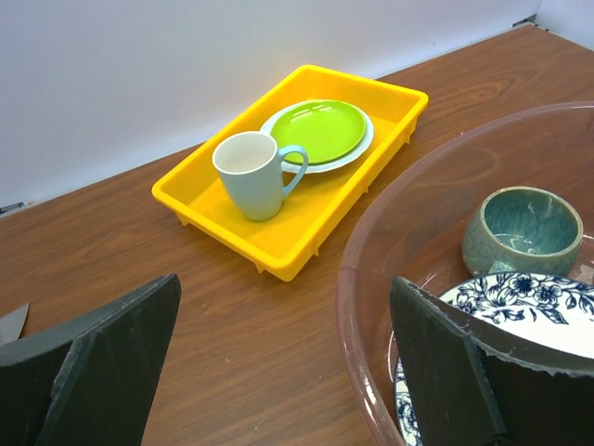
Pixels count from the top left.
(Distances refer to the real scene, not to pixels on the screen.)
Measured point to point, the spot at (5, 146) and the spot at (538, 325) are 744 millimetres apart.
Measured point to point, the spot at (285, 275) and the spot at (213, 349) are 116 millimetres apart.
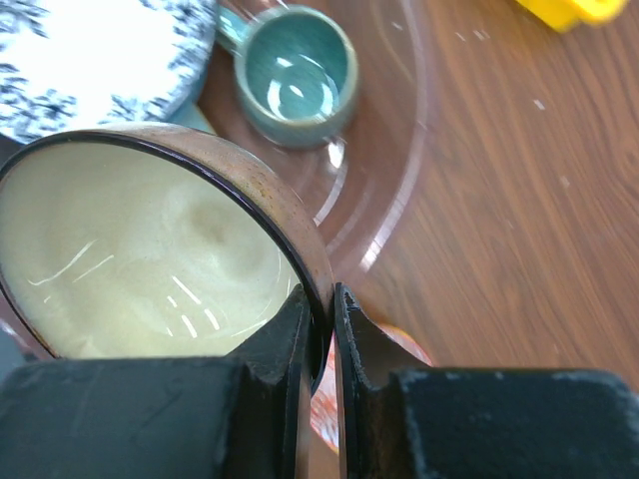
Measured point to point, the spot at (460, 421) and the spot at (304, 152) are 384 millimetres apart.
Measured point to point, the spot at (489, 191) and the spot at (227, 301) are 325 millimetres apart.
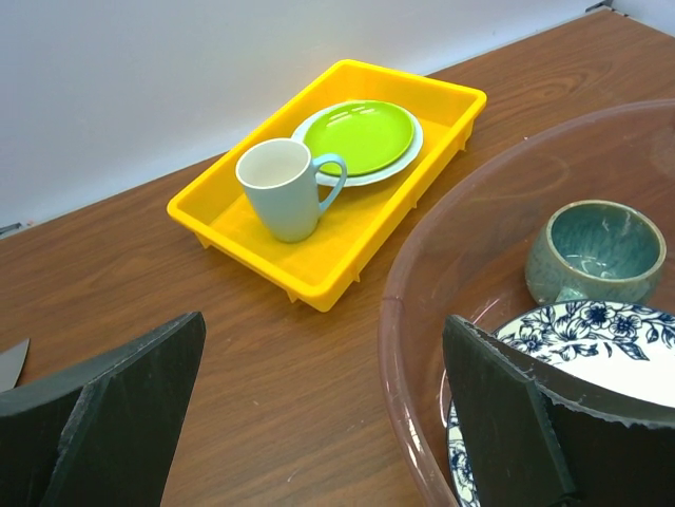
Measured point to point, the spot at (344, 395) and the spot at (43, 361) are 346 millimetres apart.
Measured point to point, the spot at (160, 388) and the spot at (78, 22) are 560 millimetres apart.
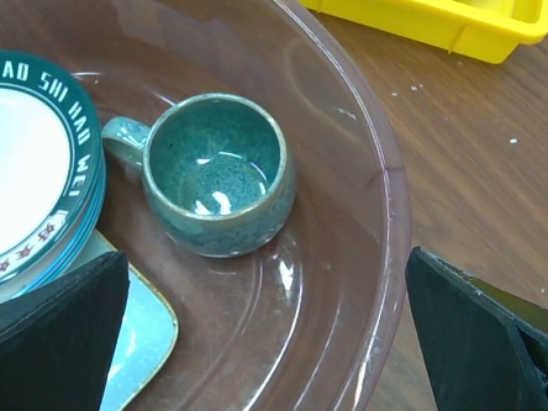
Measured point to point, the spot at (521, 162) and the spot at (464, 221) are 76 millimetres apart.
Measured point to point, the spot at (278, 357) and the spot at (379, 259) are 167 millimetres apart.
